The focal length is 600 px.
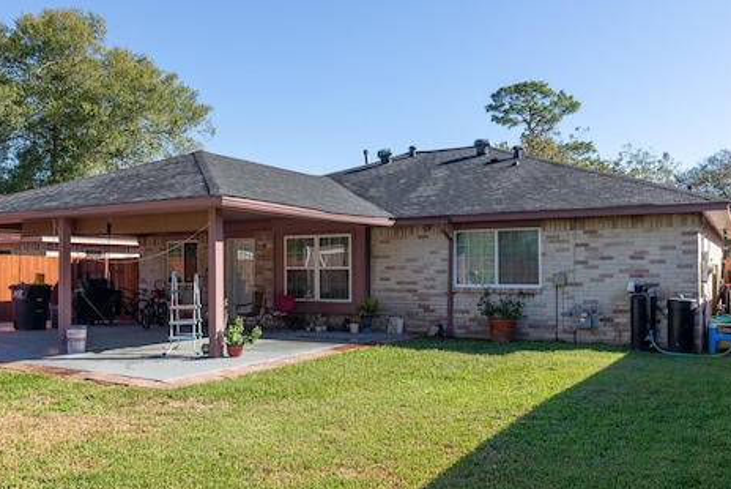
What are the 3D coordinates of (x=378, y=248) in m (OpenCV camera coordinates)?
(0.28, 0.09, 13.18)

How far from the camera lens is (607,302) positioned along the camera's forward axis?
1126cm

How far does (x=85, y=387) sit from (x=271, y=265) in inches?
286

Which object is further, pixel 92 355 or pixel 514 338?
pixel 514 338

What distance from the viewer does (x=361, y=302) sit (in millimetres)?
13020

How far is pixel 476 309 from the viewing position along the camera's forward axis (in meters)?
12.3

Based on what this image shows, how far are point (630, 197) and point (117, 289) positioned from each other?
12432 mm

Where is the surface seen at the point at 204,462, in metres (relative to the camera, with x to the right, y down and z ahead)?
(-1.20, 1.62, 4.37)

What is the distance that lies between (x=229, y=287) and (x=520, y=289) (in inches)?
271

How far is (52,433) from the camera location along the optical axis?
516 cm

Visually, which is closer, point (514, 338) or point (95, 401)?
point (95, 401)

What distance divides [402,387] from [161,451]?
10.9 ft

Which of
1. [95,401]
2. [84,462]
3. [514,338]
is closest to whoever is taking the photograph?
[84,462]

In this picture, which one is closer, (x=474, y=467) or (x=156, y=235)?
(x=474, y=467)

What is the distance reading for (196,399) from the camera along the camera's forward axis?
6.48 metres

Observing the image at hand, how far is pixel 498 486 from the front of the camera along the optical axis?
4.01 meters

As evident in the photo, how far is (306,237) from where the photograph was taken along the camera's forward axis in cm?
1384

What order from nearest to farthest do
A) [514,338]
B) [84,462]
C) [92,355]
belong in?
[84,462], [92,355], [514,338]

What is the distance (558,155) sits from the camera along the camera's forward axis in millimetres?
33874

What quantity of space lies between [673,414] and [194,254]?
11971 millimetres

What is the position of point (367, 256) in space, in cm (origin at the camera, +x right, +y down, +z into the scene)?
(4, 26, 1314)

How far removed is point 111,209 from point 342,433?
19.7 ft

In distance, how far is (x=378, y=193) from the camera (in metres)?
14.5
